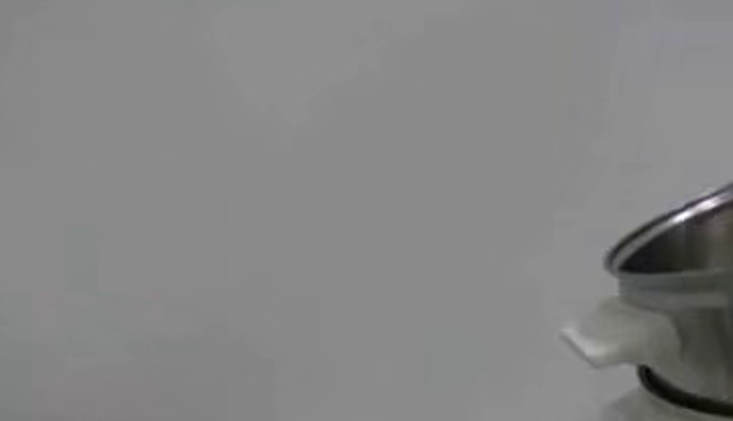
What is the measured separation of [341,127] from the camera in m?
0.704

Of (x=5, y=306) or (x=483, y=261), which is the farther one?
(x=5, y=306)

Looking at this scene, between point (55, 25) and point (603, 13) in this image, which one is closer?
point (603, 13)

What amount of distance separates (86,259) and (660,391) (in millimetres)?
610

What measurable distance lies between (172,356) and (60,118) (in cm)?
27.5

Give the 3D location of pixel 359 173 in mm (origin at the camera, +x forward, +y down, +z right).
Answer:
(703, -36, -6)

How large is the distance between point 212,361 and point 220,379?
22 mm

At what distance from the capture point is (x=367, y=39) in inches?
27.49

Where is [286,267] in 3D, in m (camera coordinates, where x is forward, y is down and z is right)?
(0.715, 0.062, -0.083)

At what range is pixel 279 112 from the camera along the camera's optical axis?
71.2 centimetres

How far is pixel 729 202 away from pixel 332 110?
0.395 m

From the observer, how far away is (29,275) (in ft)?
2.468

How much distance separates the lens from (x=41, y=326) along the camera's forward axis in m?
0.752

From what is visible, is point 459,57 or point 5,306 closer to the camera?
point 459,57

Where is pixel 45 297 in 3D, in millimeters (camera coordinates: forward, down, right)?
(751, 97, -345)

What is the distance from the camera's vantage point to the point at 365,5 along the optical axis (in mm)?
697

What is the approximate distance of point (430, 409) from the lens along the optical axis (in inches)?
27.59

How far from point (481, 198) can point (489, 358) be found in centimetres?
17.0

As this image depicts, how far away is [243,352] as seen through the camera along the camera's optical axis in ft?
2.375

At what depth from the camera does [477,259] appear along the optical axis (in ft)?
2.264

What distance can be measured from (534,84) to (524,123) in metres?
0.039
